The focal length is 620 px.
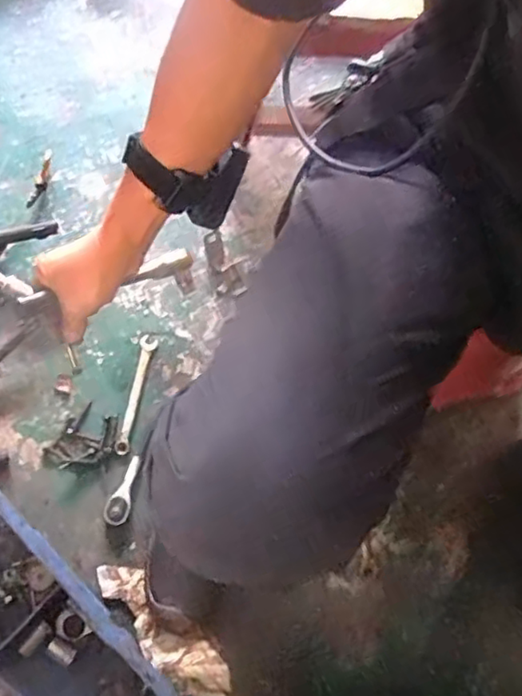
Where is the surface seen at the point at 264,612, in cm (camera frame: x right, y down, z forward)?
(0.0, 29.6, 68.0)

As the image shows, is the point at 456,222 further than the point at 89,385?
No

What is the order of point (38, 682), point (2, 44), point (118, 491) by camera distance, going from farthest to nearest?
point (2, 44)
point (118, 491)
point (38, 682)

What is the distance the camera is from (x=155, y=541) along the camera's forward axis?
2.195 feet

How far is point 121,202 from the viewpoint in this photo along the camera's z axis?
18.52 inches

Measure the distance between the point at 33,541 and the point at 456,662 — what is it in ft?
1.565

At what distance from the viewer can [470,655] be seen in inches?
27.84

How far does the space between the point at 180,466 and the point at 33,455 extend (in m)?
0.170

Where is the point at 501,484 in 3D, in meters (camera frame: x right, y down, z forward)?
(0.253, 0.154, 0.736)

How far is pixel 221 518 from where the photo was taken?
2.312 feet

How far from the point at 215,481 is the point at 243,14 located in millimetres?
482

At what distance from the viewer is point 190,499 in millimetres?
700

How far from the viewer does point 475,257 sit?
1.648ft

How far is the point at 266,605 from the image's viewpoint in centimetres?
68.3

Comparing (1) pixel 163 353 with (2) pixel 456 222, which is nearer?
(2) pixel 456 222

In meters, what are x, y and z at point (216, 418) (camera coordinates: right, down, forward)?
(-0.057, 0.085, 0.721)

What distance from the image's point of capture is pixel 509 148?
1.540 ft

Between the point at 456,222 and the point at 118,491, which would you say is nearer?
the point at 456,222

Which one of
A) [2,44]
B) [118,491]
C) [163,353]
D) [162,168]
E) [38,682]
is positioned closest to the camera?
[162,168]

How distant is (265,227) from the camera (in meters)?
0.834

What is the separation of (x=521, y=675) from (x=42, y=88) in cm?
92.3

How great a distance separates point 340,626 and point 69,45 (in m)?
0.837

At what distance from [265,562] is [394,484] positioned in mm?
173
